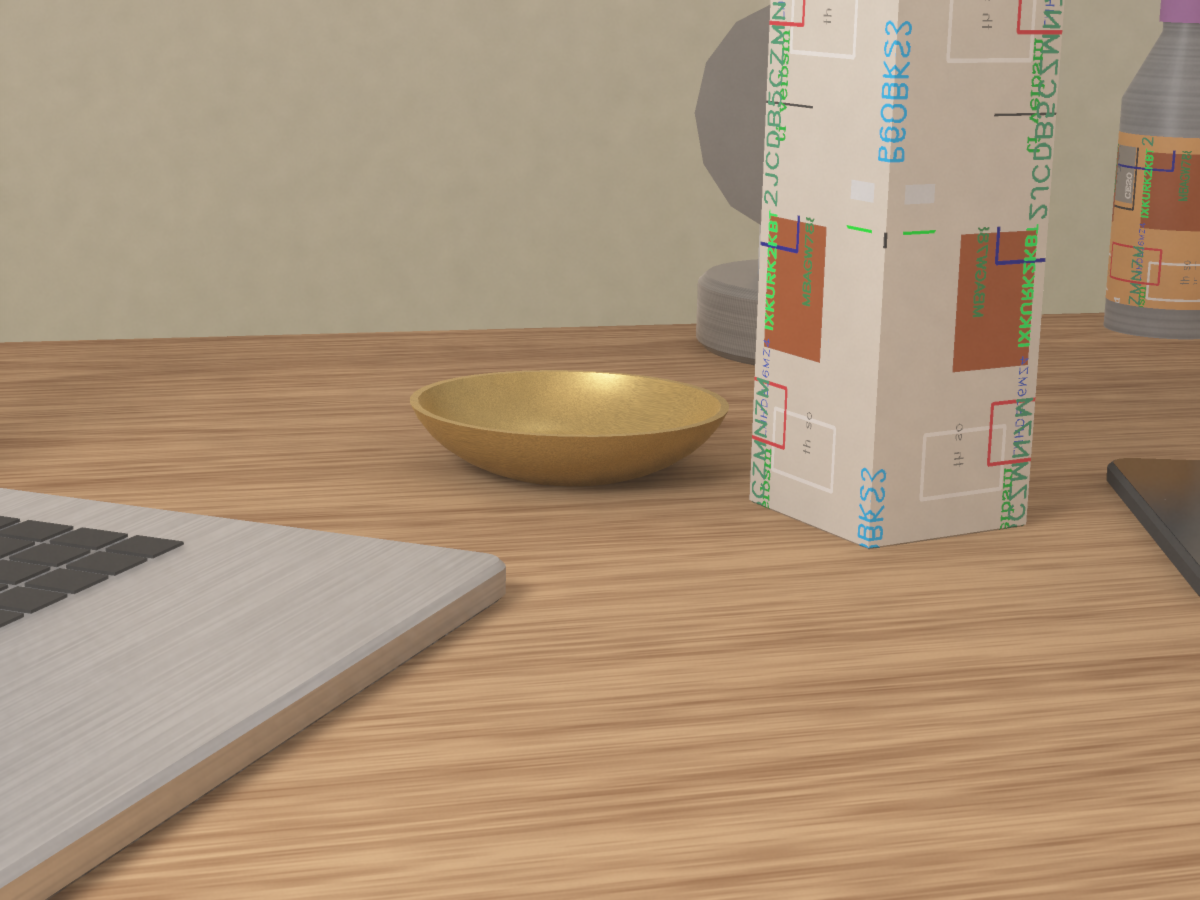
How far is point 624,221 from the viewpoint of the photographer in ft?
12.097

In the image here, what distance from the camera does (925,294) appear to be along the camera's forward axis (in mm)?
658

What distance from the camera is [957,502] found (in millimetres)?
684

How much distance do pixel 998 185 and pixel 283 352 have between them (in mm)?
411

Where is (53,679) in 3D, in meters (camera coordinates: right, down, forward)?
(-0.129, 0.054, 0.498)

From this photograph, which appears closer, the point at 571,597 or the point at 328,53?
the point at 571,597

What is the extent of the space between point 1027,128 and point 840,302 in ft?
0.264

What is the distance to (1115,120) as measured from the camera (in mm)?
4190

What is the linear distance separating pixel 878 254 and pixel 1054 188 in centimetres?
362.2

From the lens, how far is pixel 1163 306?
3.482ft

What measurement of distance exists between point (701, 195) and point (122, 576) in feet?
10.582

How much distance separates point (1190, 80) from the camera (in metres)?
1.040

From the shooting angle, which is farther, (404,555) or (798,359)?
(798,359)

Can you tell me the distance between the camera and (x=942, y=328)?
66.5cm

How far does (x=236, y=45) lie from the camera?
3.278 meters

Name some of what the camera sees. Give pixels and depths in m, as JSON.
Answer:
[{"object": "bowl", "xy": [569, 414], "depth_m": 0.804}]

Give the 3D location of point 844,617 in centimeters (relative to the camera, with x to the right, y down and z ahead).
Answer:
(7.0, 4.8, 60.0)
